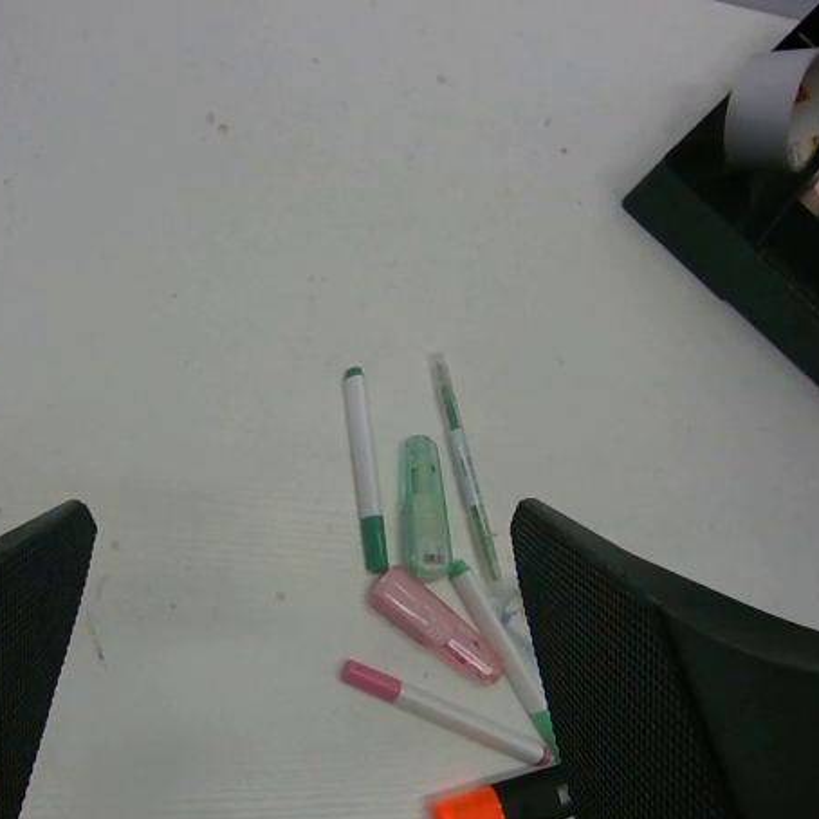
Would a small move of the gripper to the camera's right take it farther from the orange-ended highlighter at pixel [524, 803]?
no

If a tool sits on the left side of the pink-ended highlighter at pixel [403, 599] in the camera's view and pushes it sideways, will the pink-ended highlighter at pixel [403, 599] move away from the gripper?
yes

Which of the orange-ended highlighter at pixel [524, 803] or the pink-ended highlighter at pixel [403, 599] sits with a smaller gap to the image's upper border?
the pink-ended highlighter

